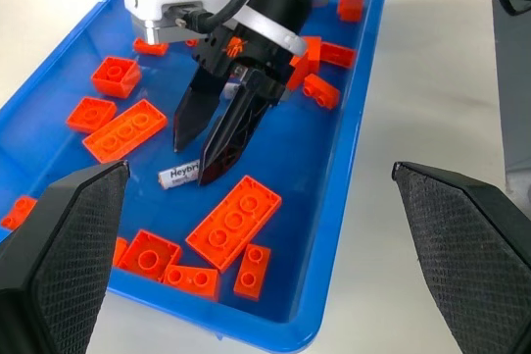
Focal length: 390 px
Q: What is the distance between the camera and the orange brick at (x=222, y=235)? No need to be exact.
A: The distance from the camera to the orange brick at (x=222, y=235) is 0.23 metres.
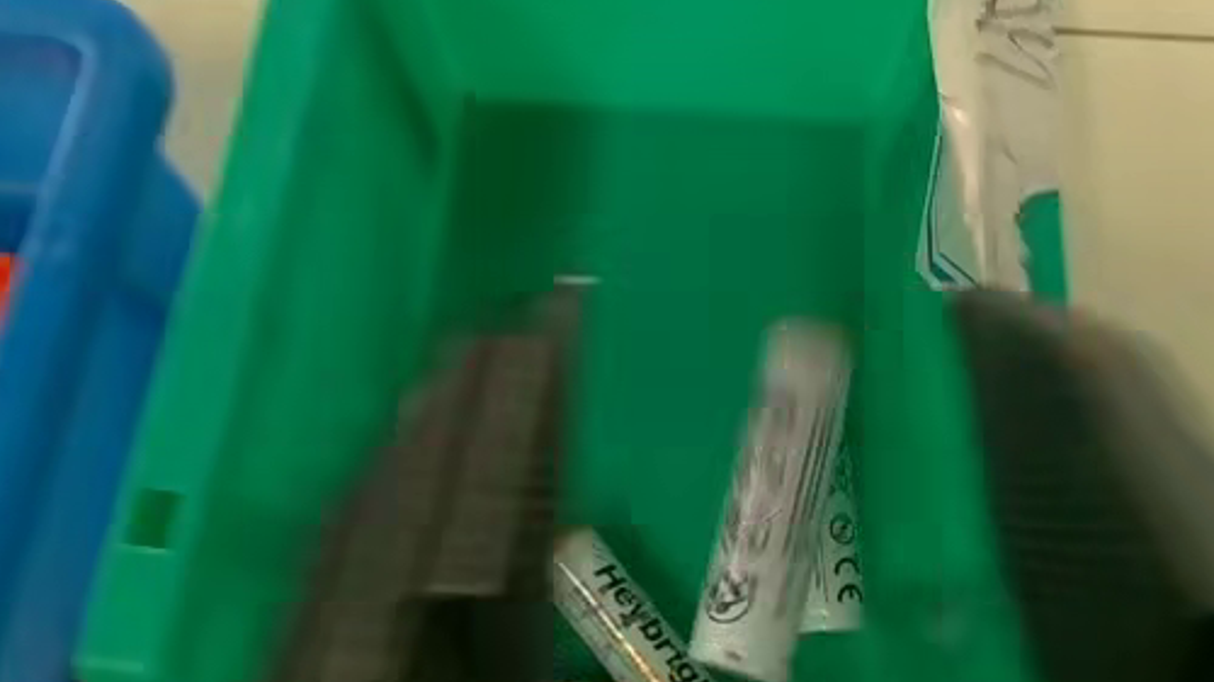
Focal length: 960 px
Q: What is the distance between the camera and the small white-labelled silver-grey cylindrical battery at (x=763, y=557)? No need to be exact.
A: The distance from the camera to the small white-labelled silver-grey cylindrical battery at (x=763, y=557) is 0.20 metres.
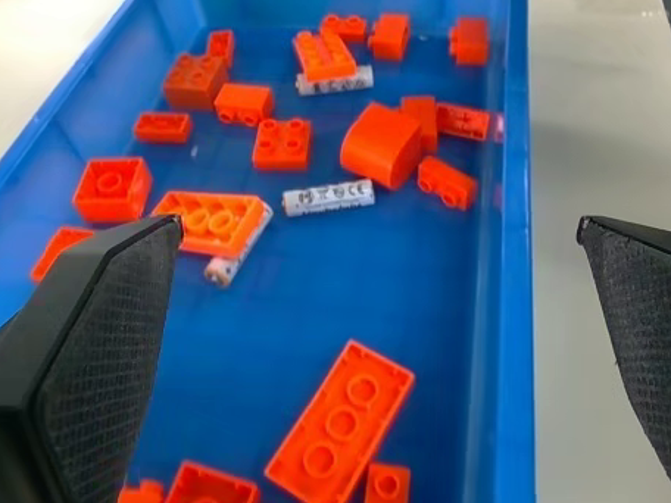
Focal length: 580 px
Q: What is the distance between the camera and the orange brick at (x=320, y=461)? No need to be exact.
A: The distance from the camera to the orange brick at (x=320, y=461) is 0.20 metres.
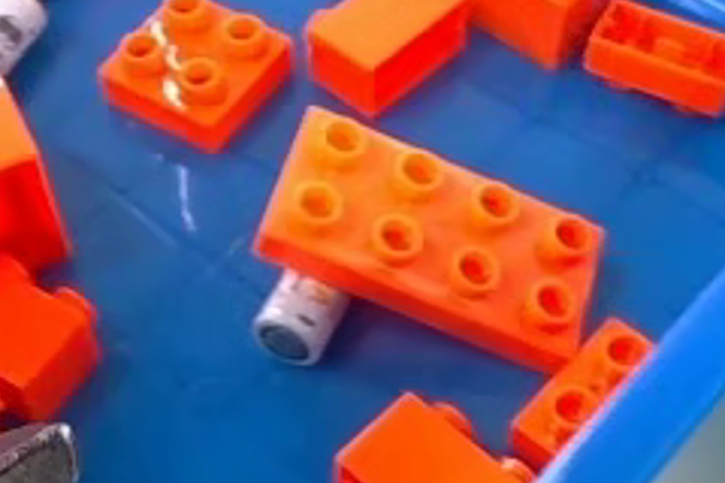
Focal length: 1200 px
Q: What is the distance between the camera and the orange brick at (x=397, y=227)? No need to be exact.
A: The distance from the camera to the orange brick at (x=397, y=227) is 0.22 metres.
